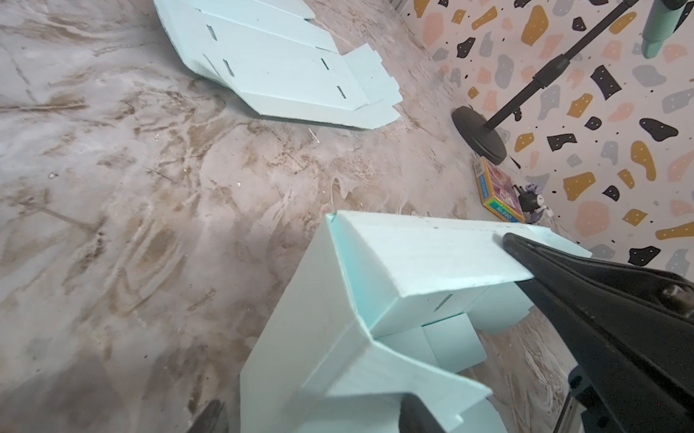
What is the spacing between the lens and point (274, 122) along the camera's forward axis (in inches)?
11.41

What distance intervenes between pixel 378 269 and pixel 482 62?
773 mm

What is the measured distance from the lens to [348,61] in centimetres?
44.6

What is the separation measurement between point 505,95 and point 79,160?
758 millimetres

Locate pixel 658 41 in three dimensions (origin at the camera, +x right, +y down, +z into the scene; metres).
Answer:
(0.424, -0.224, 0.520)

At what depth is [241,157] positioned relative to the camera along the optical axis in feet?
0.80

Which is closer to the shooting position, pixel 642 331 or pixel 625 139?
pixel 642 331

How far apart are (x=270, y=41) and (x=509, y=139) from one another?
563 mm

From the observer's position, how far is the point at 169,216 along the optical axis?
0.18 metres

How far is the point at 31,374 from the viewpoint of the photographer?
113 millimetres

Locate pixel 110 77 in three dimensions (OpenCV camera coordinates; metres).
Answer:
(-0.157, -0.086, 0.209)

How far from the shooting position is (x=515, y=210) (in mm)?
471

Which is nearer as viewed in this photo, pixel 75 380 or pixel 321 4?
pixel 75 380

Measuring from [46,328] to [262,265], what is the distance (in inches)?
4.23

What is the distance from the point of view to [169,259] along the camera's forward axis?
0.557 feet

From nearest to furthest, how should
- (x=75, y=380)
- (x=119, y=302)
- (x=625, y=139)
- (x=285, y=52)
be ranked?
(x=75, y=380)
(x=119, y=302)
(x=285, y=52)
(x=625, y=139)

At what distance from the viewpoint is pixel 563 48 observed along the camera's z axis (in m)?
0.67

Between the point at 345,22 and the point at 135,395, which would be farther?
the point at 345,22

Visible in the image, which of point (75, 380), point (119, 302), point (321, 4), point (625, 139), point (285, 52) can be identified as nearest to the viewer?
point (75, 380)

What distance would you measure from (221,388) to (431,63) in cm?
69.6

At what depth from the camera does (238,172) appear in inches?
9.16

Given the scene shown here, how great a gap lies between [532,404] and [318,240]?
0.28m

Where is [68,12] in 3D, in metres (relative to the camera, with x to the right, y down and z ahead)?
(-0.193, -0.132, 0.216)
